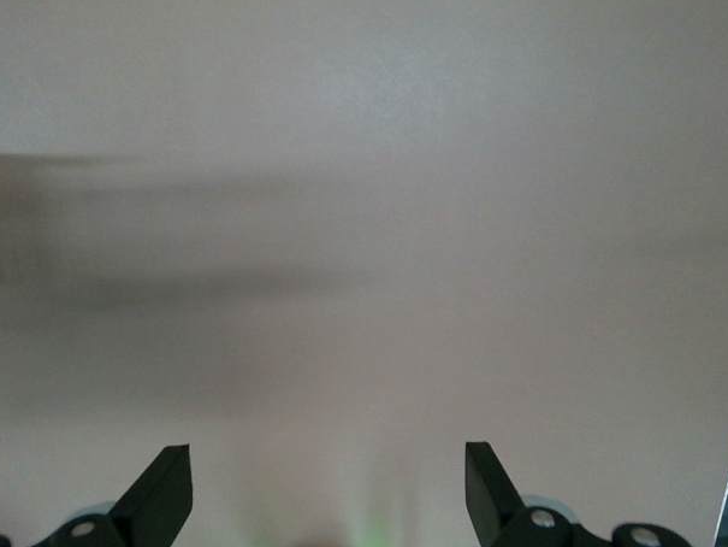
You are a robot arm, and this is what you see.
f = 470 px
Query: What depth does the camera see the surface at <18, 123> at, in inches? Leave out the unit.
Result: 19.7
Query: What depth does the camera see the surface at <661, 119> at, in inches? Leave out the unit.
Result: 22.0
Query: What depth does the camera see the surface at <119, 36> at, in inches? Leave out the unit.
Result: 19.1
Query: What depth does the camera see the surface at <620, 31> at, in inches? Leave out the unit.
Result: 20.7
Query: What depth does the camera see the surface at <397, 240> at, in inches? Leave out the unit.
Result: 22.7
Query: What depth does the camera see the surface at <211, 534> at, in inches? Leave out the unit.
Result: 26.8
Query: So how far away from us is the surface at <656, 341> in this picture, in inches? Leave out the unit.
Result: 25.6
